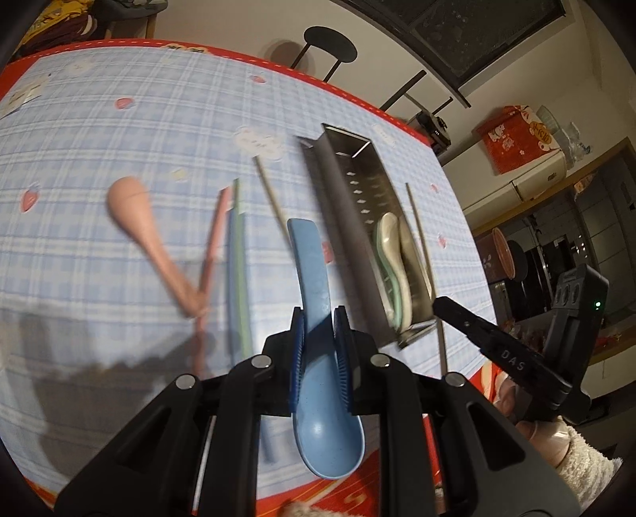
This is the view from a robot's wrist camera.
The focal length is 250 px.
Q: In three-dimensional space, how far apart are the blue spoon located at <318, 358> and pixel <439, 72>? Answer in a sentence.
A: From the blue spoon located at <318, 358> to pixel <439, 72> it is 68.5 inches.
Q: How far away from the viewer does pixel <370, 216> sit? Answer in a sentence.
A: The camera sees pixel <370, 216> at a depth of 13.2 inches.
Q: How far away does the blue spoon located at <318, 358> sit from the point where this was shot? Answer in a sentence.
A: The camera's distance to the blue spoon located at <318, 358> comes out to 4.4 inches.
